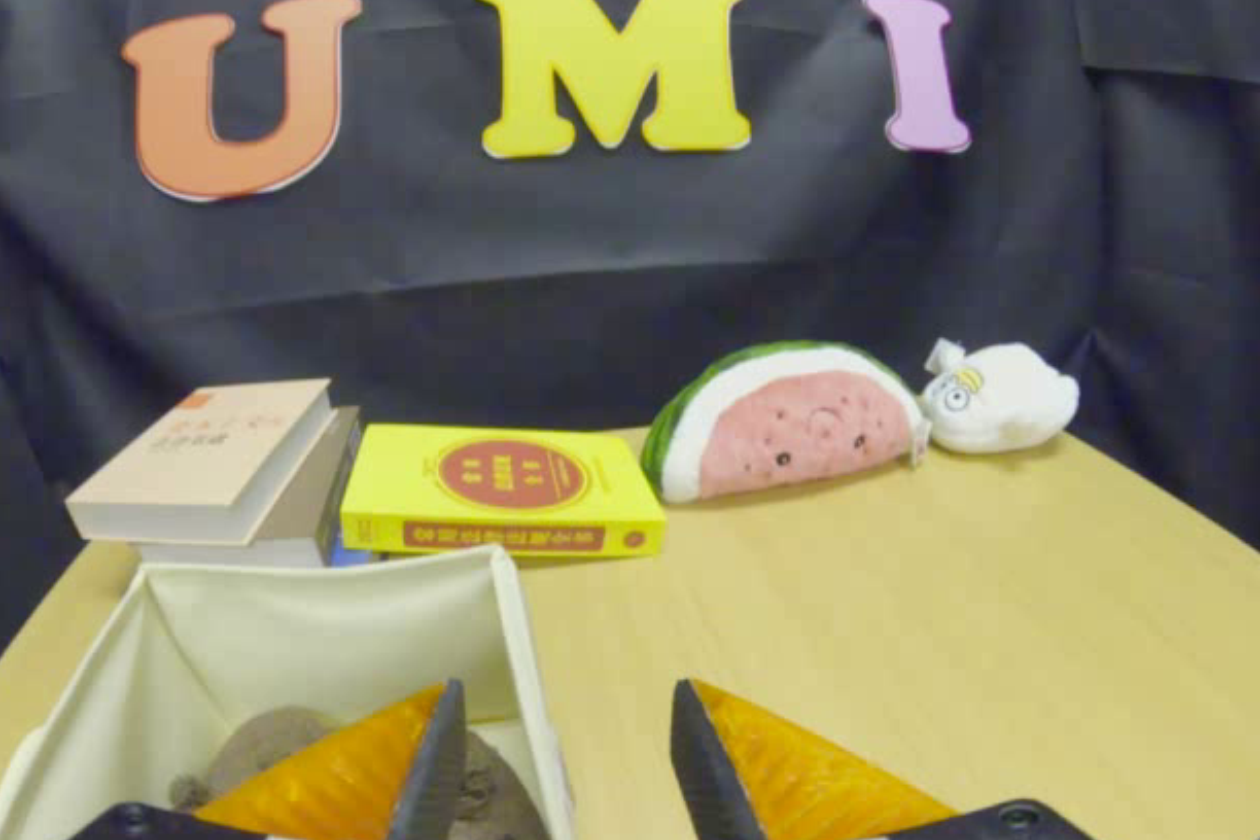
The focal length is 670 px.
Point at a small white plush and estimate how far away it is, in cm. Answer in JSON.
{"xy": [995, 396], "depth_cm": 65.4}
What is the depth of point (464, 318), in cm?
84.6
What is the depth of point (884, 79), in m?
0.81
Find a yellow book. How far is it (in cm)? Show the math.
Pixel: (538, 495)
Opposite edges: (347, 487), (656, 496)
Span in pixels = √((656 - 347)² + (496 - 487)²) = 309 px
True span ≈ 26.2 cm
Depth = focal length · true span / span in pixels = 670 · 26.2 / 309 = 56.8 cm
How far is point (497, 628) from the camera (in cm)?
29.3
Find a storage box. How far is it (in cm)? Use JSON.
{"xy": [227, 643], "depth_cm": 27.8}
